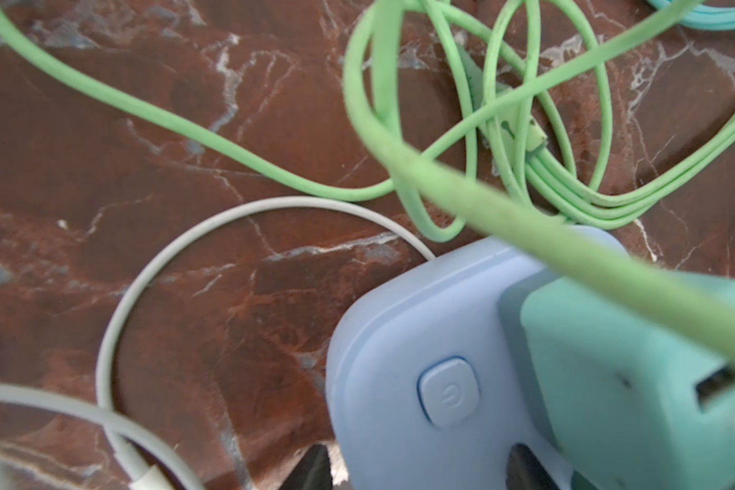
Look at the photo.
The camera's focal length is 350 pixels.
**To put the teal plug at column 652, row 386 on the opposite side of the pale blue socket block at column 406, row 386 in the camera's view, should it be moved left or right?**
left

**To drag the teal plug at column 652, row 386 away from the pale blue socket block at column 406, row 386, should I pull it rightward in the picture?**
yes

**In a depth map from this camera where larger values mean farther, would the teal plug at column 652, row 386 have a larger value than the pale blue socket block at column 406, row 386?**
no

